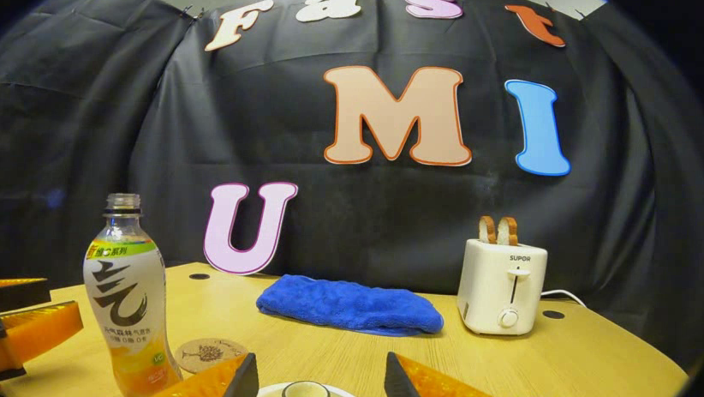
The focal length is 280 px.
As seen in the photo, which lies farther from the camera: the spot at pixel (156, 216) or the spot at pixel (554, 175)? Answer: spot at pixel (156, 216)
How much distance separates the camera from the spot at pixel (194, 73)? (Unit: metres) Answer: 0.91
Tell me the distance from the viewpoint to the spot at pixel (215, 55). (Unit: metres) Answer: 0.91
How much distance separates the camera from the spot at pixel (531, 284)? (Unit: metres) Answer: 0.34
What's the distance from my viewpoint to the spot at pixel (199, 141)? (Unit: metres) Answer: 0.84
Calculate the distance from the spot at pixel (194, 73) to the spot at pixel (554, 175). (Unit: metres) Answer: 1.32
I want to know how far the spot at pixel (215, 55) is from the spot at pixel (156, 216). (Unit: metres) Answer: 0.80
